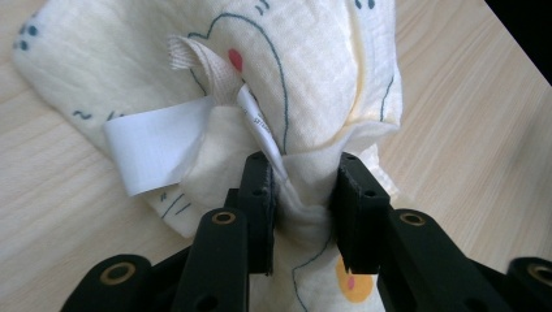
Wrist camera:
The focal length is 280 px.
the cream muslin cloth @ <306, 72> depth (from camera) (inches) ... 3.2
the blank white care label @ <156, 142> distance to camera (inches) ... 4.1
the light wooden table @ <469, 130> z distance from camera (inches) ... 8.4
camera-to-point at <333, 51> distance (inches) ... 3.3
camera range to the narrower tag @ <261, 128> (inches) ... 3.5
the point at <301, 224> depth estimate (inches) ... 3.5
